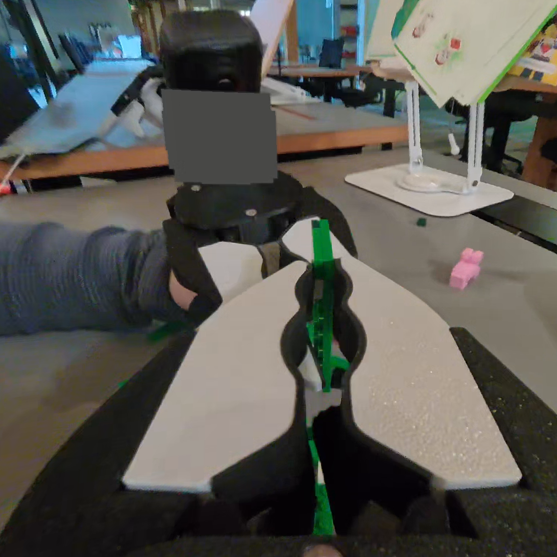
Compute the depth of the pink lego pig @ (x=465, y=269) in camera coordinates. It's about 13.7 inches away.
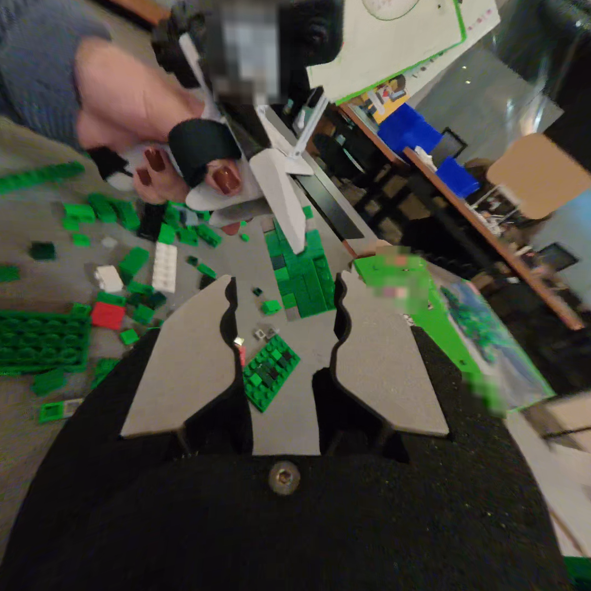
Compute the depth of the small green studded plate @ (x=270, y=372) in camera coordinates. It's about 8.3 inches away.
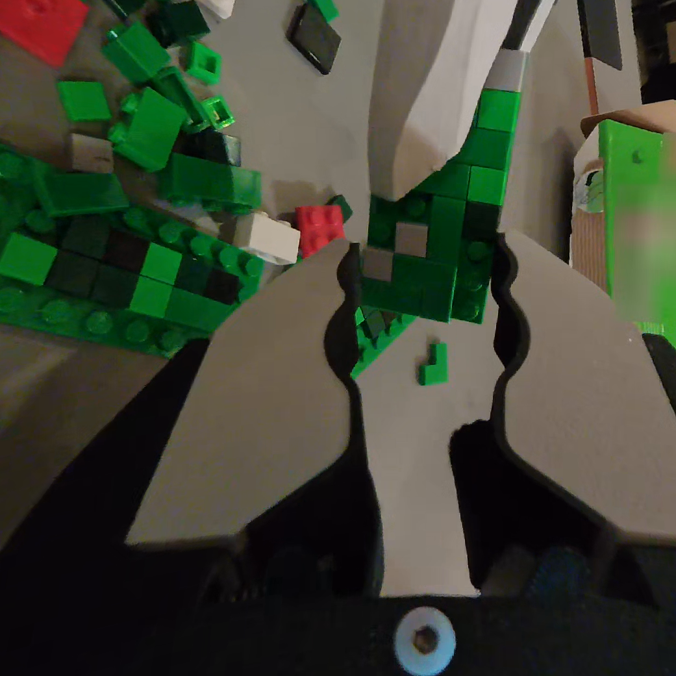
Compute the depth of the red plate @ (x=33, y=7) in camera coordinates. It's about 4.4 inches away.
